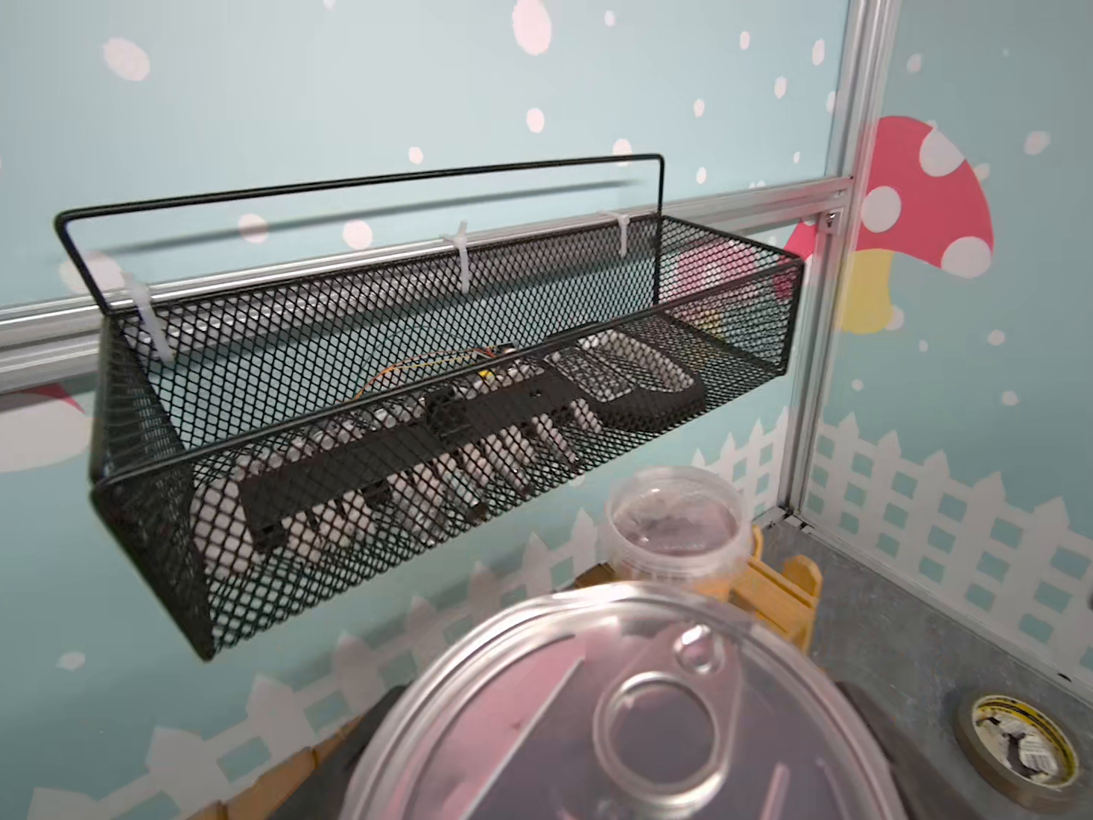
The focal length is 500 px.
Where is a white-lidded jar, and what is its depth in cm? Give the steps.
Location: (676, 513)
Endpoints: (605, 512), (752, 542)
Apparent span = sqrt((752 - 605)^2 + (542 - 512)^2) = 150 px
True span ≈ 6.4 cm
Depth = focal length * true span / apparent span = 500 * 6.4 / 150 = 21.3 cm
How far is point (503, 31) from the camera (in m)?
0.341
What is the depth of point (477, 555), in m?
0.479
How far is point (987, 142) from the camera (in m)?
0.497
